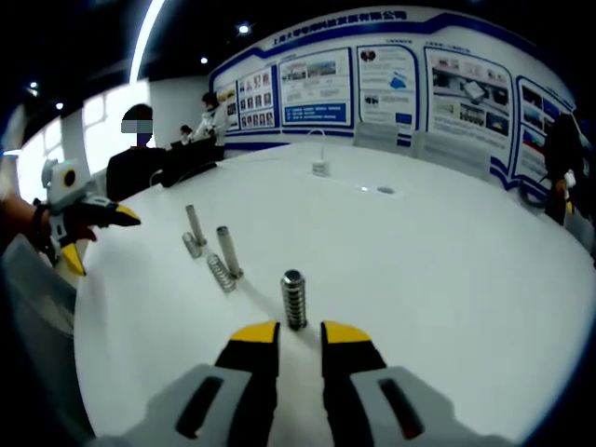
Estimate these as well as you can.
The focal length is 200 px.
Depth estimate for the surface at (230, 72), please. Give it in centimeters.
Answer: 279.2
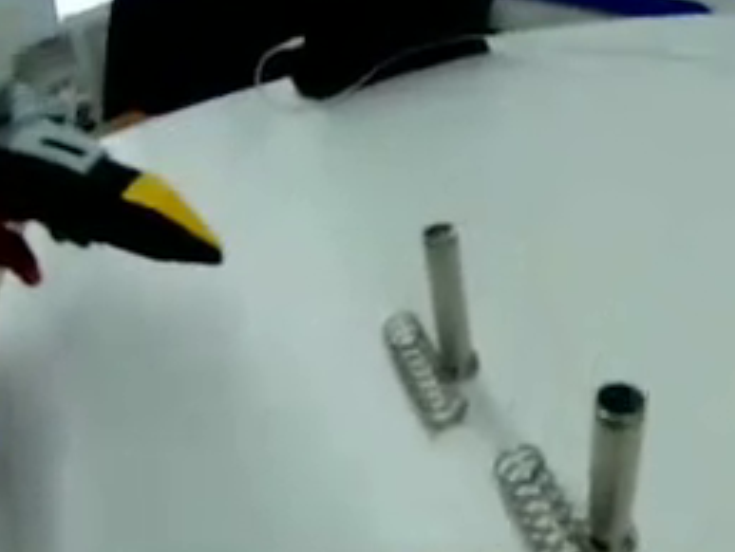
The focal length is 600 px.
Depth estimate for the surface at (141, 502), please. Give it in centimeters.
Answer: 19.5
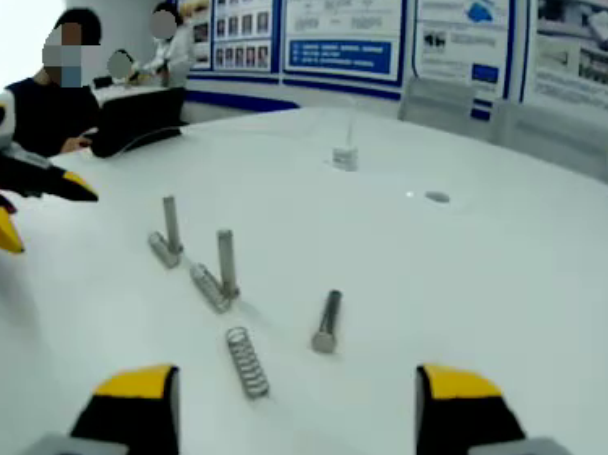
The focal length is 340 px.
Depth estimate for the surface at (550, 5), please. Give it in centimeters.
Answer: 125.2
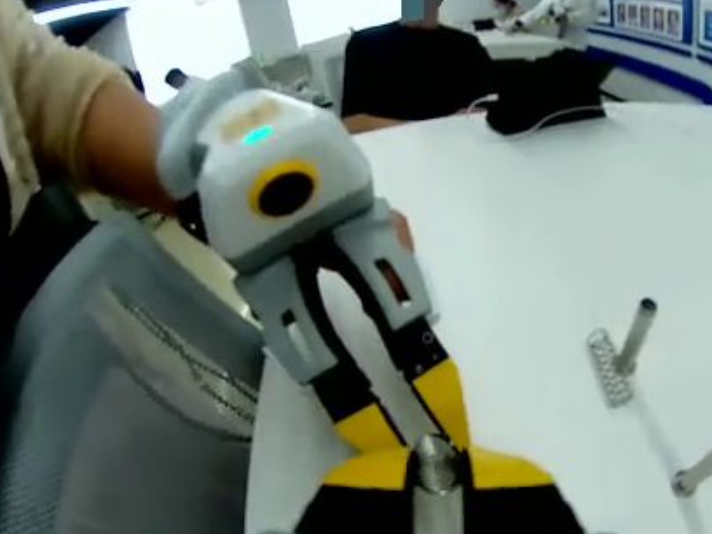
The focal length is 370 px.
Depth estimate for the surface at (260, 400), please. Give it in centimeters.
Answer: 25.1
